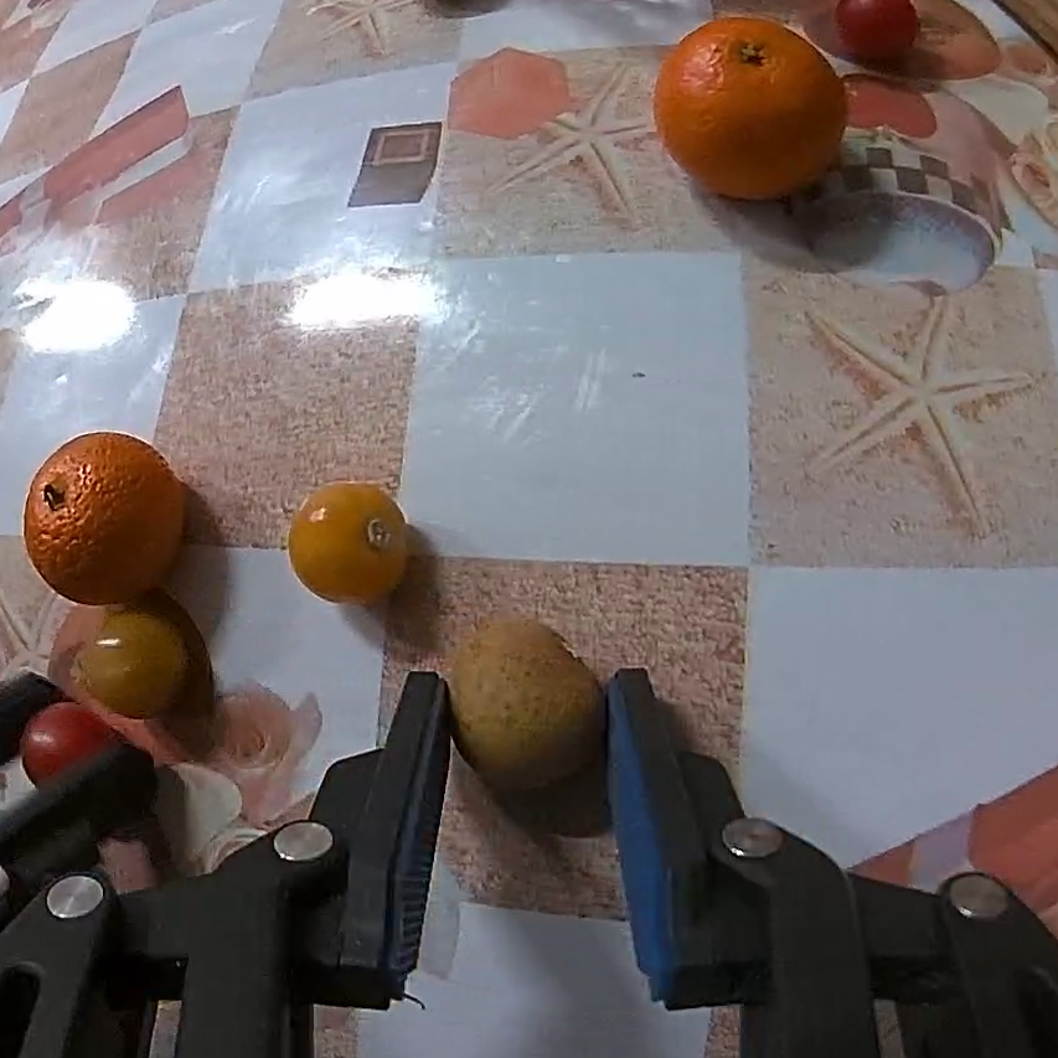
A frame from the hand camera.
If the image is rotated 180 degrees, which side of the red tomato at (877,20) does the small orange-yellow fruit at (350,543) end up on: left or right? Right
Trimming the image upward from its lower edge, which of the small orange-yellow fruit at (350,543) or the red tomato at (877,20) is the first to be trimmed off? The small orange-yellow fruit
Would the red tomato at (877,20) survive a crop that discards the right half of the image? No
